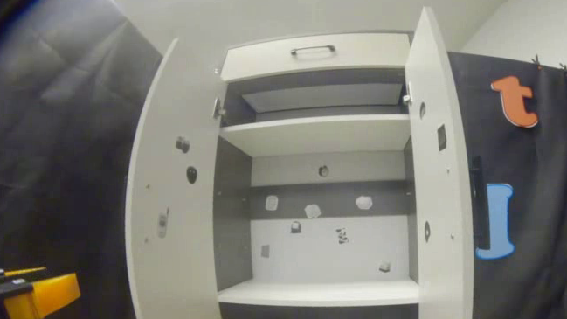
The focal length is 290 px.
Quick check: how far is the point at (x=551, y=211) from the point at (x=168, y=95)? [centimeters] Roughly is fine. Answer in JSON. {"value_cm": 118}
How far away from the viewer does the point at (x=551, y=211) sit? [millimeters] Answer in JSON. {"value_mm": 631}
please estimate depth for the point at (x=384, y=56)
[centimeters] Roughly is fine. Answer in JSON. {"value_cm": 65}
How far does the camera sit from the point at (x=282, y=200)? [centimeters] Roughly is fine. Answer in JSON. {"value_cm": 90}
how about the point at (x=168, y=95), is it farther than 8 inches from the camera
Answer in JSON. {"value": true}
